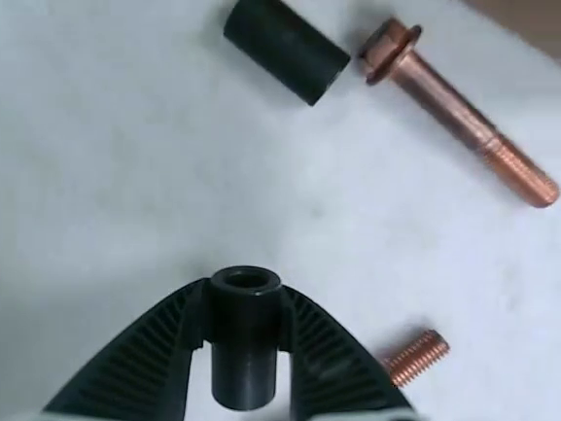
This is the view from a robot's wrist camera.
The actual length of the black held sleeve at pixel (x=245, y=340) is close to 4cm.
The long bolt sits 13cm from the camera.
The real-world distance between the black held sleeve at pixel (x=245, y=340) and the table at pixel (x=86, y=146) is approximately 8cm.
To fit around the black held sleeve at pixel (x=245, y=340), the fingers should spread 2cm.
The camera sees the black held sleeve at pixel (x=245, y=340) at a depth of 12cm.
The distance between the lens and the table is 14cm.
